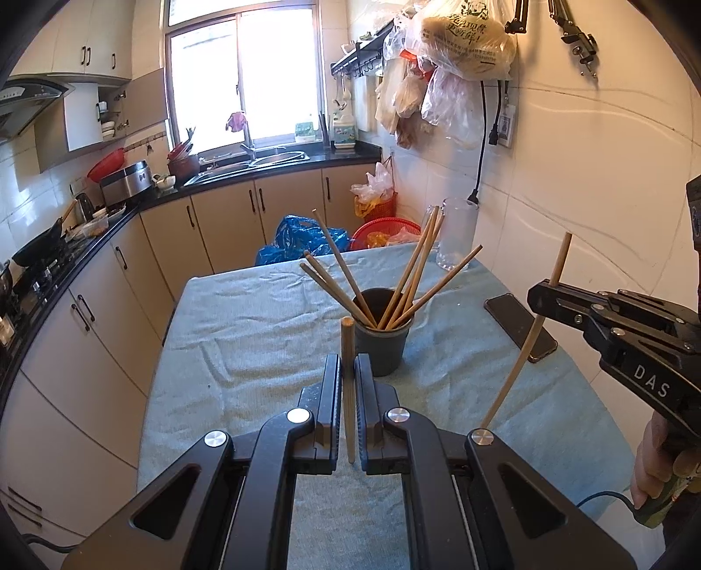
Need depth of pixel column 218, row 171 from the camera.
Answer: The distance between the lens and pixel column 218, row 171 is 1.40 m.
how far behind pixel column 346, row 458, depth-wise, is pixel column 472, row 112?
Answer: Pixel column 472, row 112 is more remote from the camera than pixel column 346, row 458 by 0.29 m.
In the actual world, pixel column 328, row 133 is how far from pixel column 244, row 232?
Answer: Measured in 3D, the distance from pixel column 328, row 133 to pixel column 244, row 232 is 0.91 m.
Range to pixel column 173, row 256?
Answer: The camera sees pixel column 173, row 256 at a depth of 1.37 m.
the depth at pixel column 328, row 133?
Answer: The range from the camera to pixel column 328, row 133 is 1.64 m.
